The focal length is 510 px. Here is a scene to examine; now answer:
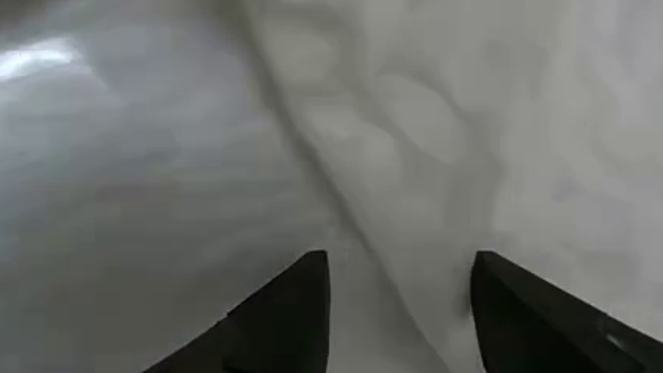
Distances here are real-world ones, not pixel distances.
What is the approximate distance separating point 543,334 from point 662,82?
0.385ft

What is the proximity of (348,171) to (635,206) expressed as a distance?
0.300ft

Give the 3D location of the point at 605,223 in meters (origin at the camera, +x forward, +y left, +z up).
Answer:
(0.142, -0.078, -0.011)

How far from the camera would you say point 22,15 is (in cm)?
8.7

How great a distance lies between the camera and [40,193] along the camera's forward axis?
0.09 m

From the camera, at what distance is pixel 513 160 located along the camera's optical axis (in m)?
0.13

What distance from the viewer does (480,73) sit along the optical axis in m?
0.12

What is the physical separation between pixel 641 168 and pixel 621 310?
42 mm

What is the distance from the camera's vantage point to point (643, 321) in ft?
0.48

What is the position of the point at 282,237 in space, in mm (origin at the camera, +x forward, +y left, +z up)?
(109, 10, -11)

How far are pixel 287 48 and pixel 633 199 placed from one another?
0.11 m

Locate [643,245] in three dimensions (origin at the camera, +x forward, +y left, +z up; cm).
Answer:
(14.7, -9.3, -1.8)

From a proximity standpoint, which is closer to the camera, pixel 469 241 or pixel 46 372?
pixel 46 372

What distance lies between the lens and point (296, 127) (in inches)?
4.28

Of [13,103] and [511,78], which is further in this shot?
[511,78]

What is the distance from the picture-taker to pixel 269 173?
0.351 feet

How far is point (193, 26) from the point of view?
0.329 ft

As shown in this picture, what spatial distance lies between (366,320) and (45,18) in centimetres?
8.7

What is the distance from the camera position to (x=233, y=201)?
0.10m

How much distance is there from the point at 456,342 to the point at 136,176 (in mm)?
86

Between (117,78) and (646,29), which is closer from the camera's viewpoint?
(117,78)
